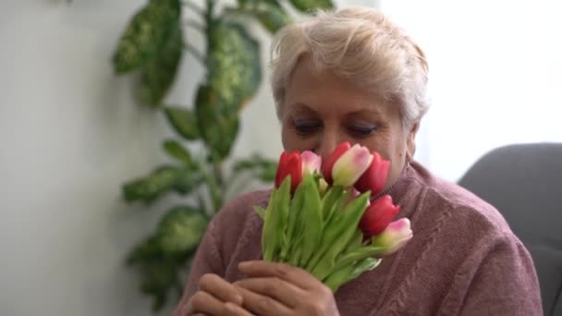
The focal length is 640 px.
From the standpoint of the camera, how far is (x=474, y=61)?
1.97 m

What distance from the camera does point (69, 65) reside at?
7.00 ft

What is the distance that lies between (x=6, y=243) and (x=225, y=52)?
0.94m

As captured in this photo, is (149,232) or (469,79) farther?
(149,232)

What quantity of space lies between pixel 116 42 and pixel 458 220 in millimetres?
1564

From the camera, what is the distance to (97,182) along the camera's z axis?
88.8 inches

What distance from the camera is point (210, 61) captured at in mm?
2127

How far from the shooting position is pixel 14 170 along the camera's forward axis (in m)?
2.06

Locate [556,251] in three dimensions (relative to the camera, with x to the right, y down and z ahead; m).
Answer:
(0.51, 0.17, 1.18)

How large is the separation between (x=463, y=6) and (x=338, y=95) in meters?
1.23

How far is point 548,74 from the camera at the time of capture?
1.78 m

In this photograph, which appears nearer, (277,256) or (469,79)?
(277,256)

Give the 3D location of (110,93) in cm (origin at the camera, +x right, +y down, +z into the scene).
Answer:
(-59, -22, 224)

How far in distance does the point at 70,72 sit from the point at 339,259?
5.37ft

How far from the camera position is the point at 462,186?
1.39 m

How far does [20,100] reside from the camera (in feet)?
6.70

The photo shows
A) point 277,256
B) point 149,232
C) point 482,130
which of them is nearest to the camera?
point 277,256

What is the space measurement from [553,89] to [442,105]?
0.37 metres

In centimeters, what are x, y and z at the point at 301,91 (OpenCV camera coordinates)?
(3, -10, 98)

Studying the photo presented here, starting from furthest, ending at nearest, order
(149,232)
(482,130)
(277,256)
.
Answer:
(149,232), (482,130), (277,256)

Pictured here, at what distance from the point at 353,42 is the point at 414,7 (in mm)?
1326

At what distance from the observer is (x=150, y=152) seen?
93.4 inches
